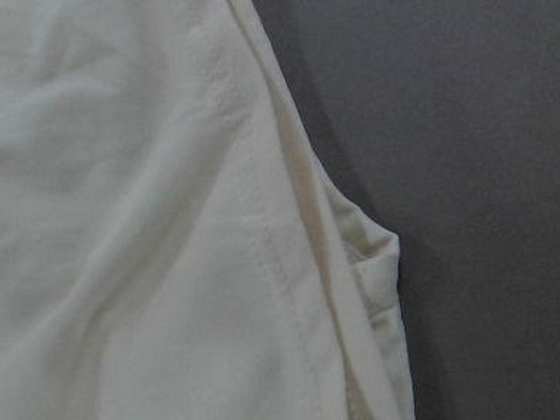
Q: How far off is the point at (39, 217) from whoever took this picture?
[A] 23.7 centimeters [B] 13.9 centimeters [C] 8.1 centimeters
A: A
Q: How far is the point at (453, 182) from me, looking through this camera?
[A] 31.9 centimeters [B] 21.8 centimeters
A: B
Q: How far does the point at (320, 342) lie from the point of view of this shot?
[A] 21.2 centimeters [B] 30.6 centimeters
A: A
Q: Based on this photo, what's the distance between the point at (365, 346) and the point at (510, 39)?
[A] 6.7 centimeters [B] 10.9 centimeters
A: B
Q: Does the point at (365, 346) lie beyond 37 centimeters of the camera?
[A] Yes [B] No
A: B
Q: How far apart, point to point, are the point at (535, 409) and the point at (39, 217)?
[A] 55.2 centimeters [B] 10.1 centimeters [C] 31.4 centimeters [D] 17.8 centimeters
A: D
